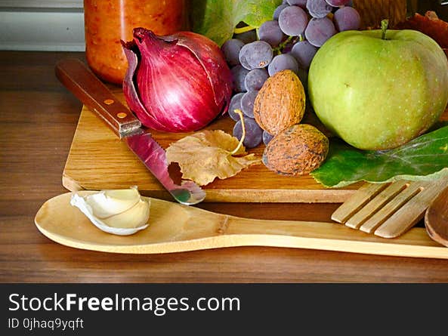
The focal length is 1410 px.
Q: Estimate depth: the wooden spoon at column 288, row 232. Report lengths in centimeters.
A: 76.2 centimeters
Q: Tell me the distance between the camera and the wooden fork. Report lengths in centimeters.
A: 79.3 centimeters
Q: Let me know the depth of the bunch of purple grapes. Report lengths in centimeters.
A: 86.9 centimeters
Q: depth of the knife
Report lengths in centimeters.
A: 85.8 centimeters
